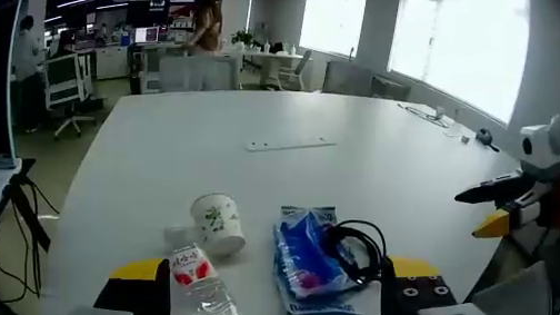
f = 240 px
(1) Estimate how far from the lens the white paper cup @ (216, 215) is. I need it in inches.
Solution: 12.7 in.
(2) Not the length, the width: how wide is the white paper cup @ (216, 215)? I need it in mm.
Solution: 61 mm.
